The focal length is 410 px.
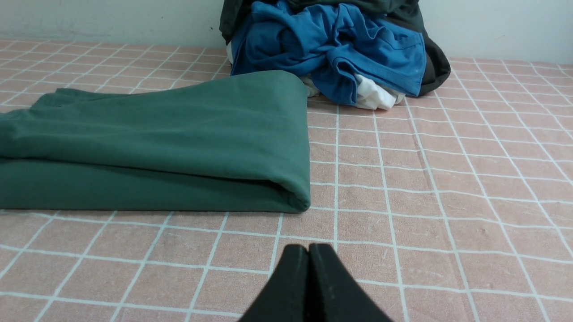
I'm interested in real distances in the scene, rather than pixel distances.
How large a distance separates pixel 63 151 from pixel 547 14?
0.739m

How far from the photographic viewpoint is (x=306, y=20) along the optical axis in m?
0.517

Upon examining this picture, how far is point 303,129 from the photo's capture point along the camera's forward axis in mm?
424

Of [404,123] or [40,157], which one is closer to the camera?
[40,157]

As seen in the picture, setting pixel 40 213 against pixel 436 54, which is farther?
pixel 436 54

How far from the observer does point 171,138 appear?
36.9 cm

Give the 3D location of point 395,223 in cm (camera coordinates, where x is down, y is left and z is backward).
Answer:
(4.8, -8.7, -35.4)

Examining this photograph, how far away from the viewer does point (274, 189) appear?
36.0 centimetres

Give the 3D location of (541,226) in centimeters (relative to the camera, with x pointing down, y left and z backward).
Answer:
(5.1, -21.4, -35.5)

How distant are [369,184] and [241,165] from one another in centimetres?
13.4

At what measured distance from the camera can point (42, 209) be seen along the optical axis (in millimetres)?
352

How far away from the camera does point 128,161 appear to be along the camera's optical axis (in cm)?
34.5

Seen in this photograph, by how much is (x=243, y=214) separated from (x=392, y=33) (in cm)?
33.7

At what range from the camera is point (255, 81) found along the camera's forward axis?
1.515 feet

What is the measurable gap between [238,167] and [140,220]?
0.310 ft

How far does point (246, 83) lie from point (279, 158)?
5.48 inches

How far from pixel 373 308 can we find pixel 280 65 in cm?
48.2

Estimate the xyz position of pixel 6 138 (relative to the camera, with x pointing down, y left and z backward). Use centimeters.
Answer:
(-2.6, 25.1, -35.4)

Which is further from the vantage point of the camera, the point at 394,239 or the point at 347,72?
the point at 347,72

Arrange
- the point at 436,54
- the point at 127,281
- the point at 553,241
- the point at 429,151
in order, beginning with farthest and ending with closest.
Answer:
the point at 436,54 → the point at 429,151 → the point at 553,241 → the point at 127,281

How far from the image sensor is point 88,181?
1.128 feet

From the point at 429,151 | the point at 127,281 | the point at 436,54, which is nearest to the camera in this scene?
the point at 127,281

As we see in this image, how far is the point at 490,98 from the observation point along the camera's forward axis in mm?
579
